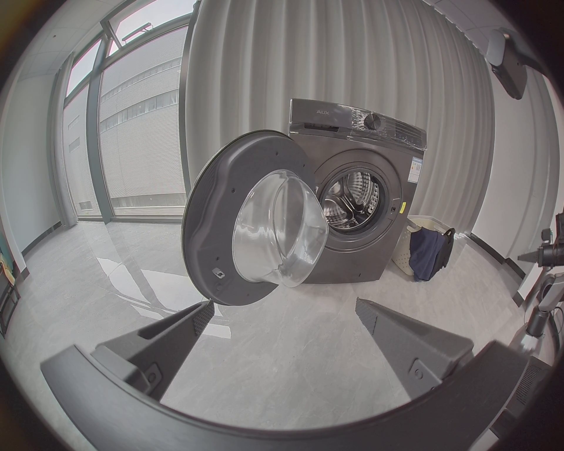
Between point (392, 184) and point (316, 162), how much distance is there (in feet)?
1.160

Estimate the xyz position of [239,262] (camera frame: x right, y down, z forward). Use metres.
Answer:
(-0.087, 0.077, 0.301)

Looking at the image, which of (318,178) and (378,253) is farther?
(378,253)

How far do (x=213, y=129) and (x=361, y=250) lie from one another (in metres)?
1.181

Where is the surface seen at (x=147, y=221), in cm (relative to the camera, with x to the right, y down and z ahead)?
(-151.7, -4.2, 137.7)

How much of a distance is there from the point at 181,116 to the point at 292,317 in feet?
5.006

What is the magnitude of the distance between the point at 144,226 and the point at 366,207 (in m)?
2.034

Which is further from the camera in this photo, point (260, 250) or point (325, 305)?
point (325, 305)

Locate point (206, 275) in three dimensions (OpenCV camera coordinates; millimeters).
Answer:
(-136, 92, 252)

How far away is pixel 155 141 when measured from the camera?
1.005 meters

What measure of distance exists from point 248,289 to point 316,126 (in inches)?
21.60

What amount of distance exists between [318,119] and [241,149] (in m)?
0.365

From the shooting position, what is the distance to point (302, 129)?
0.472 metres

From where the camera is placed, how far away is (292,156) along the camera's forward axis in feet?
1.140

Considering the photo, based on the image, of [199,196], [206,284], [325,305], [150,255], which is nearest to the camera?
[199,196]

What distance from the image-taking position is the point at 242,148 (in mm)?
239

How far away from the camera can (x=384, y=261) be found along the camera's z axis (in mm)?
736

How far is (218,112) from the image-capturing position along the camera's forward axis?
0.827 meters

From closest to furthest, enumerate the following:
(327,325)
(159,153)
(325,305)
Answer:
(327,325) < (325,305) < (159,153)

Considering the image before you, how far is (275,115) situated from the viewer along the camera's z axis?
0.865m

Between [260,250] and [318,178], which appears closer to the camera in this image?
[260,250]

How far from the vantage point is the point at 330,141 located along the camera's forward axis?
0.485 meters

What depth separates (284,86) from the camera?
762 mm
